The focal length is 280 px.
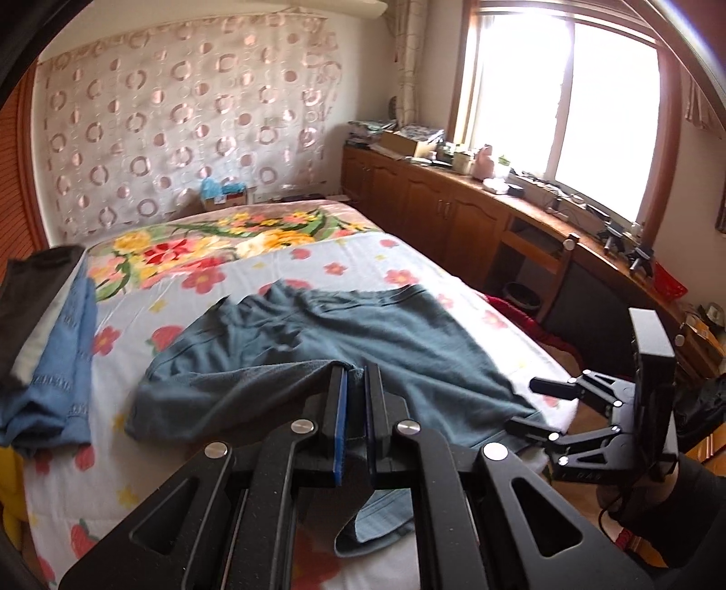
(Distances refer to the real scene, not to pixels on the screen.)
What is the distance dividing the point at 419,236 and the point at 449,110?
93.5cm

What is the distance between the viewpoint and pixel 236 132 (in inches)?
56.43

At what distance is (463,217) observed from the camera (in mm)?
1266

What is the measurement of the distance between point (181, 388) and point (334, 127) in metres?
2.062

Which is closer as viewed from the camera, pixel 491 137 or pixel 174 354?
pixel 174 354

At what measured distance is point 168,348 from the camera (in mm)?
249

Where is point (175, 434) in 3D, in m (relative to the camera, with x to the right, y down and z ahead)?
(-0.150, 0.107, 0.179)

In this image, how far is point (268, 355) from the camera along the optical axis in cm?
25.5

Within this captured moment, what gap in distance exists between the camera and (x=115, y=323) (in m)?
0.265

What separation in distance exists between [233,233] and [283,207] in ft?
1.114

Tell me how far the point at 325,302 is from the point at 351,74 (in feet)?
6.736

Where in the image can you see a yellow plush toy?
(9, 481)

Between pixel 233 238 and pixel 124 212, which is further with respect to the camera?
pixel 124 212

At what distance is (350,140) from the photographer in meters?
1.832

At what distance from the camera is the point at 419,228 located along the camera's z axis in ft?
5.079

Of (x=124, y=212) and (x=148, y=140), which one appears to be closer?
(x=148, y=140)

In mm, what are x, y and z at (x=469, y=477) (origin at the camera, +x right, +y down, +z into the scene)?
(32, 48, 63)

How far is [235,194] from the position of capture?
5.103 ft
